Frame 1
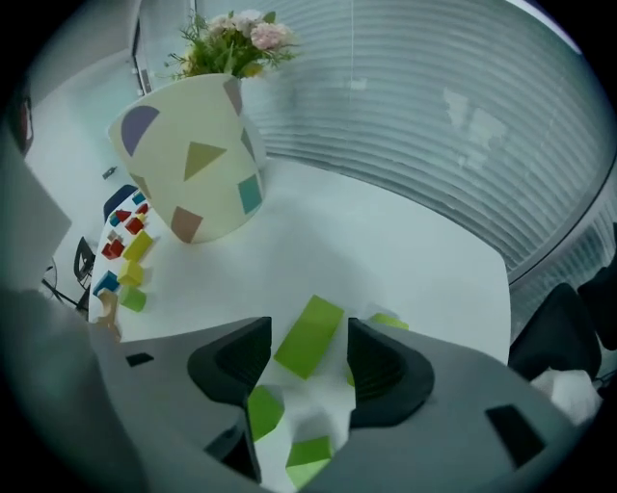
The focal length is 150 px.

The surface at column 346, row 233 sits 18.2 cm from the camera.
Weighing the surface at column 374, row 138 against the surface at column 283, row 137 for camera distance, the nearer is the surface at column 374, row 138.
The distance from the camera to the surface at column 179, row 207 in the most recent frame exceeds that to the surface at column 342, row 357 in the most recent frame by 2.8 cm.
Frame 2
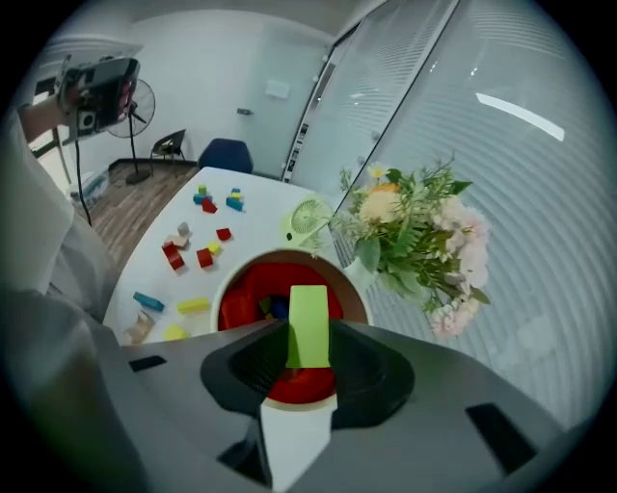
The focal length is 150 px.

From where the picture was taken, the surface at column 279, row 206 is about 56.0 cm away.
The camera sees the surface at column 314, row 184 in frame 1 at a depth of 26.0 cm.
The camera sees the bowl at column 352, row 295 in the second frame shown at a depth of 19.6 cm.
